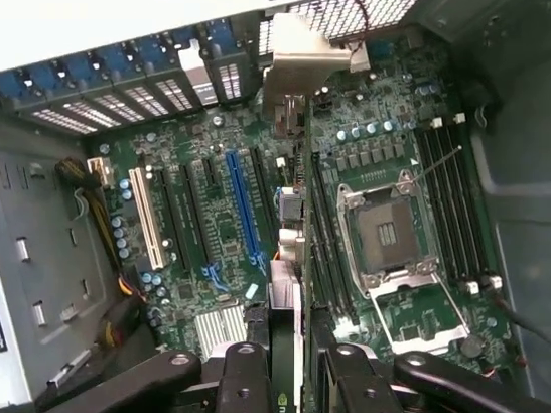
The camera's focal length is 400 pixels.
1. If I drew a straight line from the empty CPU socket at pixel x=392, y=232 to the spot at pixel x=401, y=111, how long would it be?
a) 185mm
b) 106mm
b)
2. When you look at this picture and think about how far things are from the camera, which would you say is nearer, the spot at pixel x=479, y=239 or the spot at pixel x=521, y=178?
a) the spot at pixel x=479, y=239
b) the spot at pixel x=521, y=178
b)
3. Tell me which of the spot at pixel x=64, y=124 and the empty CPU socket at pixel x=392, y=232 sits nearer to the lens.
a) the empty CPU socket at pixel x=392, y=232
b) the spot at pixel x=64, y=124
b)
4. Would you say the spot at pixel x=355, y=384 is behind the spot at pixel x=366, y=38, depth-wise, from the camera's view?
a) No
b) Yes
a)
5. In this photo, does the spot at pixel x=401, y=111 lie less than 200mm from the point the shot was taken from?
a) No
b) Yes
a)
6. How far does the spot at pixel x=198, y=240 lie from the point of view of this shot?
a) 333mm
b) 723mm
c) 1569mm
a)
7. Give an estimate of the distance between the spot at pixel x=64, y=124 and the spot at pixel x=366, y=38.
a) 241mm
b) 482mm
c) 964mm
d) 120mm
a)
